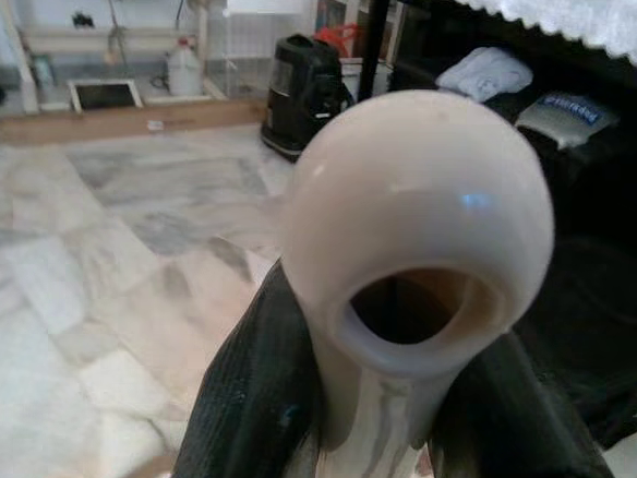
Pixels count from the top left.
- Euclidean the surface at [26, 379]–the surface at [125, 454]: 27.7 centimeters
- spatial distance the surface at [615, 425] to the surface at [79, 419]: 107.4 centimeters
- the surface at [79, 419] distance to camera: 86.0 centimeters
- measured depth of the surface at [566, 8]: 105.9 centimeters
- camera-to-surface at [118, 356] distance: 97.2 centimeters
